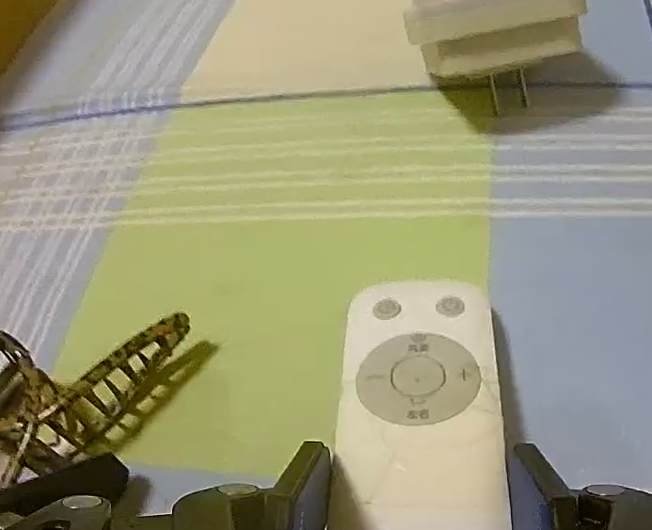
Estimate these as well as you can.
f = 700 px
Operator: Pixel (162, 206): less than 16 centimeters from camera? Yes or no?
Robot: no
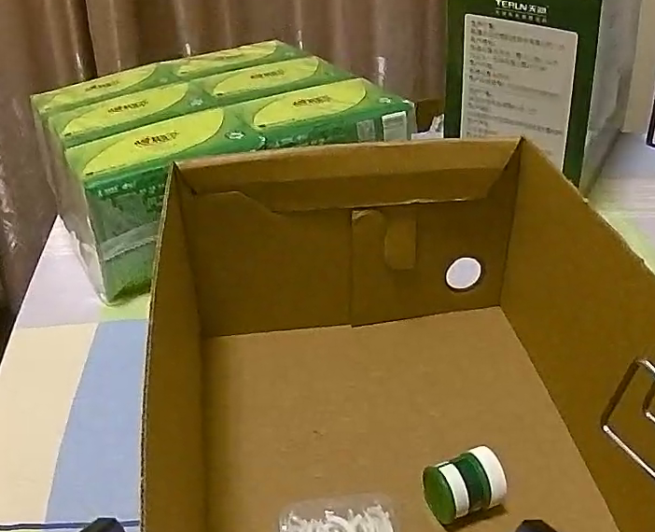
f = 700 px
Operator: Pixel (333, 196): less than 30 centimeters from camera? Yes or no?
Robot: no
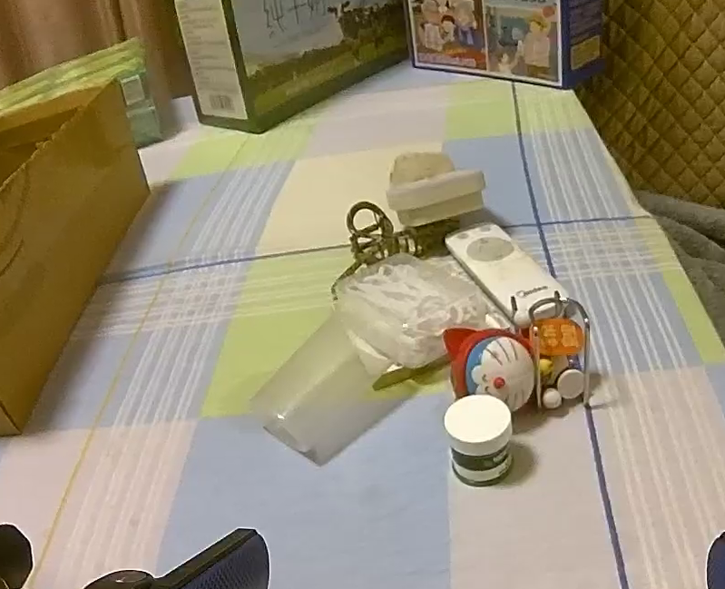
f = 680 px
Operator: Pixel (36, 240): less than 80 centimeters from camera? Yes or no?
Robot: yes
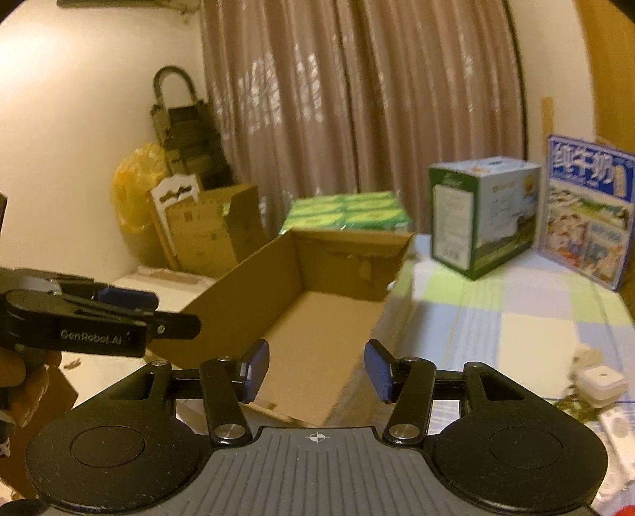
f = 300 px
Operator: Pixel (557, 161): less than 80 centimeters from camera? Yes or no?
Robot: yes
